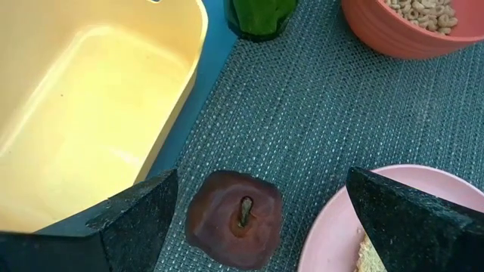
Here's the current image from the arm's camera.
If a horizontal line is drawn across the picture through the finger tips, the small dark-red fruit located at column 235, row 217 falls below it.
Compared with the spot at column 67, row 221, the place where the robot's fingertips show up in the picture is higher.
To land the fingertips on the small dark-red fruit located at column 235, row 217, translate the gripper 0.6 inches to the left, 1.4 inches down and 0.8 inches forward.
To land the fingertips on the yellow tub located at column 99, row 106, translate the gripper 5.5 inches to the left, 0.3 inches up and 4.5 inches forward.
